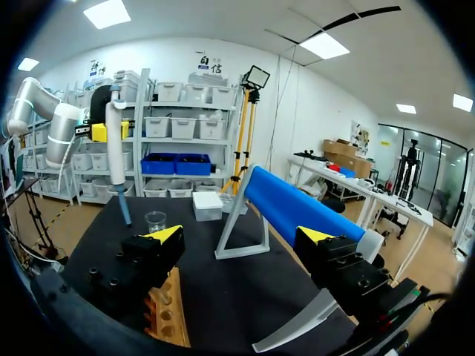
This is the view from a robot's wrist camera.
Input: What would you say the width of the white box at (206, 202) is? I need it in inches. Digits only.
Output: 4.3
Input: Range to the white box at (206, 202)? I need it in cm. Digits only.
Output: 58.2
